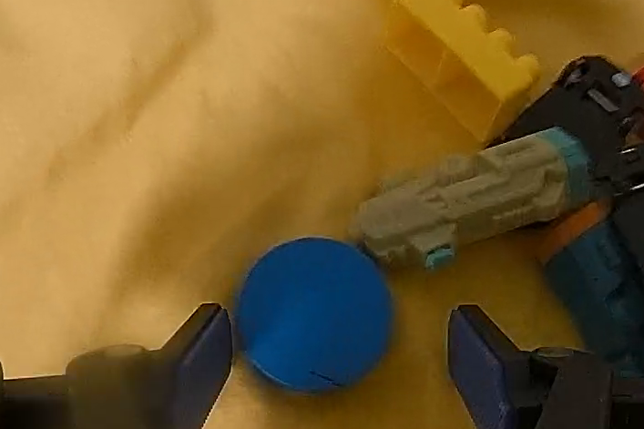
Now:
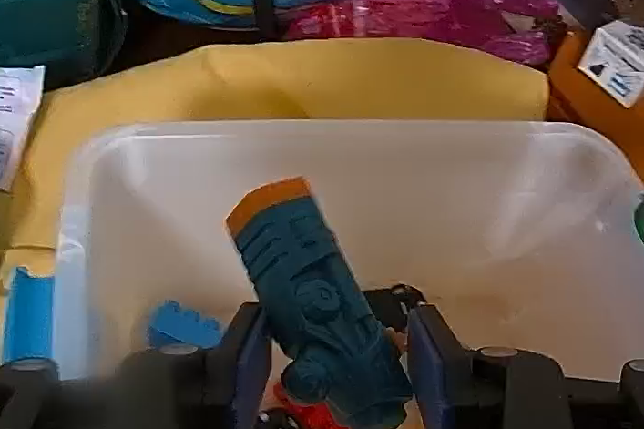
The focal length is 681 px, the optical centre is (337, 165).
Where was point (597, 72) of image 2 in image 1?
out of view
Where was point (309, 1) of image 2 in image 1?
out of view
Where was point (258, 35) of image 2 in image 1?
out of view
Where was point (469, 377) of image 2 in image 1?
on the gripper
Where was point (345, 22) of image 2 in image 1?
out of view
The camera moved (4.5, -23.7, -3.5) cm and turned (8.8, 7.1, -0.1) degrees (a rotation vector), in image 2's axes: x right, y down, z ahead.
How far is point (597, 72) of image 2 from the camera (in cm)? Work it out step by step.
In image 1: out of view, so can't triangulate
Depth ~ 45.5 cm
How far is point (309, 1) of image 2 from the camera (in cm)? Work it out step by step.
In image 1: out of view, so can't triangulate
Depth ~ 51.8 cm
